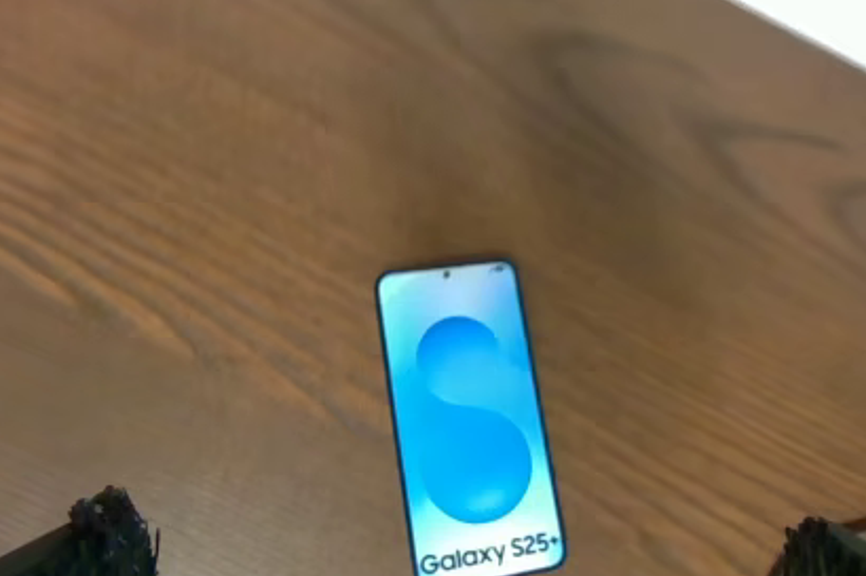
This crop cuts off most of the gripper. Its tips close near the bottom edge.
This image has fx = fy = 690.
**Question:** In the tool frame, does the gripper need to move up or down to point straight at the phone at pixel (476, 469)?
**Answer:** down

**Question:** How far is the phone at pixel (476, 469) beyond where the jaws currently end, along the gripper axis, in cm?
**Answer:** 19.6 centimetres

